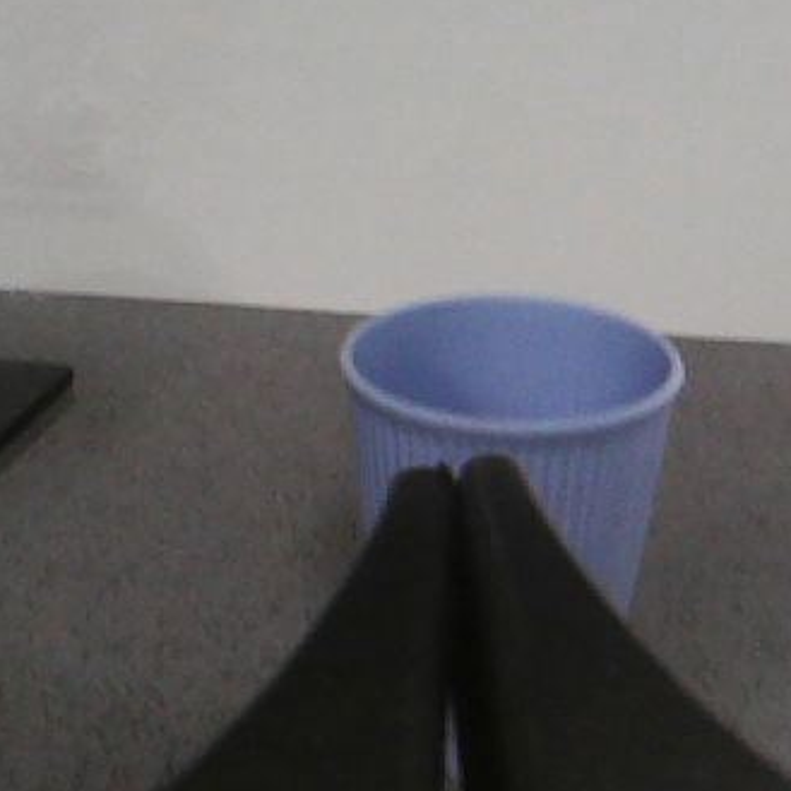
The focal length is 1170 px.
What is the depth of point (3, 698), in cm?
31.8
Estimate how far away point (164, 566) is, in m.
0.379
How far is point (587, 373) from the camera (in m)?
0.297
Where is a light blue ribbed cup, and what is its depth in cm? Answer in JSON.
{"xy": [556, 385], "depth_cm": 30.1}
